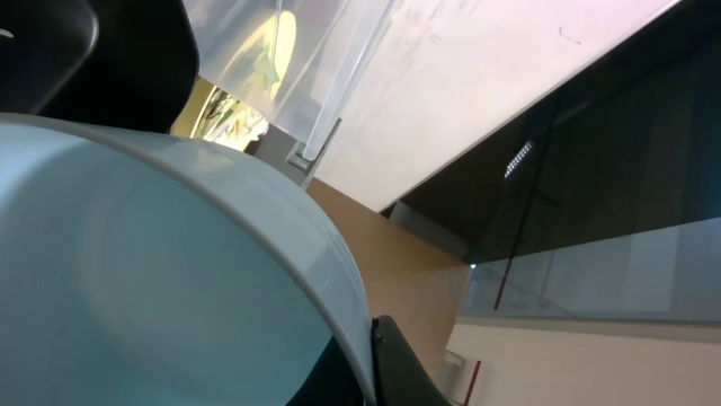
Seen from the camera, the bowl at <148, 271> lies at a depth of 13.2 cm.
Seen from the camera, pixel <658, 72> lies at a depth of 51.8 cm.
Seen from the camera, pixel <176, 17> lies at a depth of 13.7 cm.
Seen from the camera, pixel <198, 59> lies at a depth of 15.7 cm.
